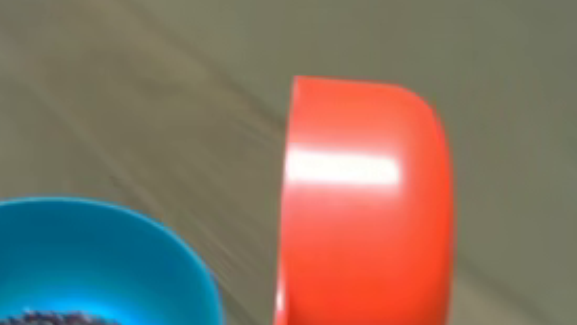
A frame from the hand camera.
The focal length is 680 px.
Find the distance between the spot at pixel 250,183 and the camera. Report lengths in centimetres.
55

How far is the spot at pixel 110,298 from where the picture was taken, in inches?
14

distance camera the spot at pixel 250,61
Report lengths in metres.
0.64

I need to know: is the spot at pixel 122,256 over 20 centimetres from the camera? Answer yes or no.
yes

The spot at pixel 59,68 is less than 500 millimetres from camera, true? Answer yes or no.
no

